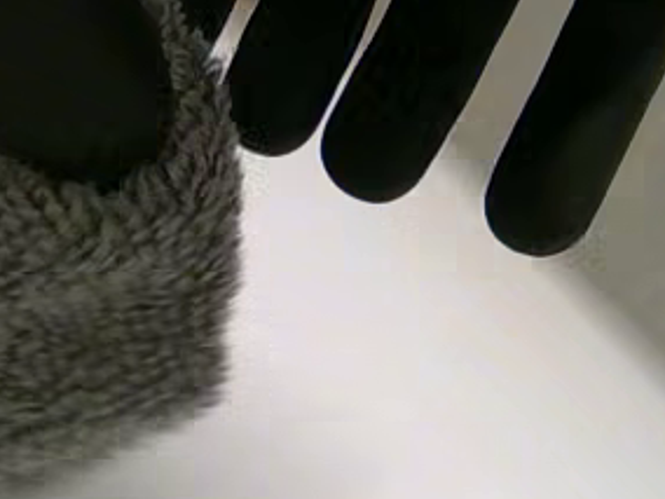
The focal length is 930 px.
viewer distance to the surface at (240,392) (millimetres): 335
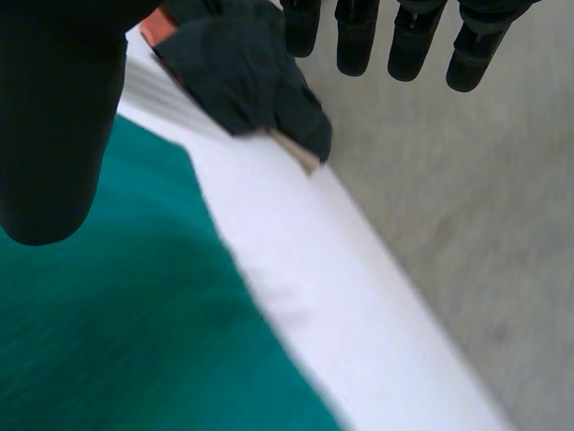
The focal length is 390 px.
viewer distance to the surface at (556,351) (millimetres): 569
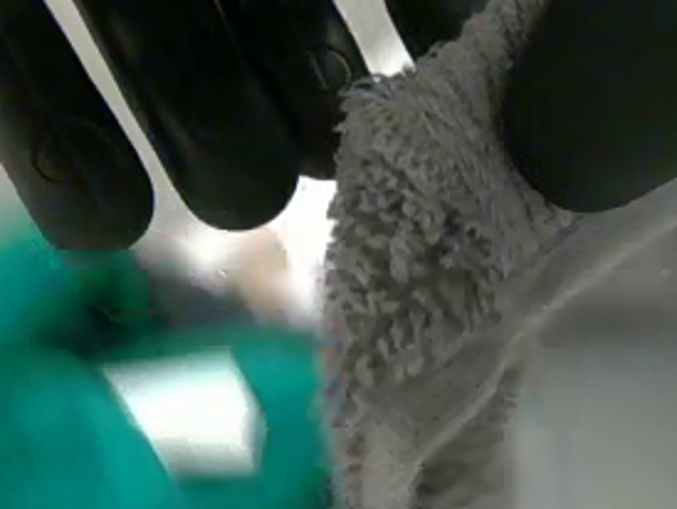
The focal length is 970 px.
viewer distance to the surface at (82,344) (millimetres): 338
